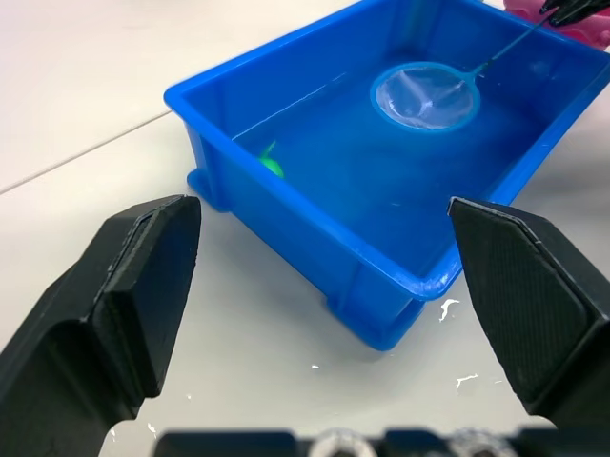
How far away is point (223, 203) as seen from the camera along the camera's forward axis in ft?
0.840

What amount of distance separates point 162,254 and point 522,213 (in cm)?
7.2

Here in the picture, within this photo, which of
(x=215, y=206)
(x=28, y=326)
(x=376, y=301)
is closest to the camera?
(x=28, y=326)

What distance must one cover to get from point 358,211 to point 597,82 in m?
0.183

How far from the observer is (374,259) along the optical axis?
16.6cm

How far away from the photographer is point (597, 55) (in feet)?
0.908

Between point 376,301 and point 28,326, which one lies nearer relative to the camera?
point 28,326

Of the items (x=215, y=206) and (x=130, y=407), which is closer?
(x=130, y=407)

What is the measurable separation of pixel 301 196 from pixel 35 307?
13.7 centimetres

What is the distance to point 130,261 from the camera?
2.41 inches

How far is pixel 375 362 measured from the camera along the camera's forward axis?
0.714 feet

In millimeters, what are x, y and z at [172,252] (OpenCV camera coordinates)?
(-26, 5, 75)

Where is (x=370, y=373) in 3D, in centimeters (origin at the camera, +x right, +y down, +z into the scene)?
(3.8, 8.4, 21.4)

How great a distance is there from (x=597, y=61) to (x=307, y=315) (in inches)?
11.36

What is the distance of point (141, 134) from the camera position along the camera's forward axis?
0.310 m

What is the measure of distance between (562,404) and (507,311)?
1.8 cm

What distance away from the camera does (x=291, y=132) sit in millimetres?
297

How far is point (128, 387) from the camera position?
64mm

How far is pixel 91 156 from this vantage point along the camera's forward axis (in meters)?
0.297

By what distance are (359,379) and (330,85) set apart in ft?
0.749

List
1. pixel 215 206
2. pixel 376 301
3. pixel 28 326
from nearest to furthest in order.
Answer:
pixel 28 326, pixel 376 301, pixel 215 206

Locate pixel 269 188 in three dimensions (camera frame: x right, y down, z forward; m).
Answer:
(-0.018, -0.020, 0.188)

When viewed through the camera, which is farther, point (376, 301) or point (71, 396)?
point (376, 301)
